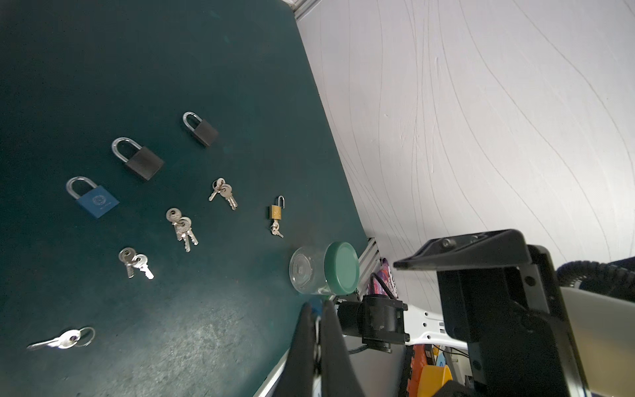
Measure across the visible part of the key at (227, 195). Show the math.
Actual size ≈ 4.0 cm
Endpoints: (223, 184), (232, 209)
Size in pixels = √((232 - 223)² + (209 - 184)²) = 27 px
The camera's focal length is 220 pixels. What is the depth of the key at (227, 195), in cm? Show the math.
Depth = focal length · actual size / size in pixels = 220 · 4.0 / 27 = 32.6 cm
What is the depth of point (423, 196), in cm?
64.2
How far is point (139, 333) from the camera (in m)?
0.24
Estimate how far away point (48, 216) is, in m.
0.21
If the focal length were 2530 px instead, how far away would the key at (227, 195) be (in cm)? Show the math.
Depth = focal length · actual size / size in pixels = 2530 · 4.0 / 27 = 374.8 cm
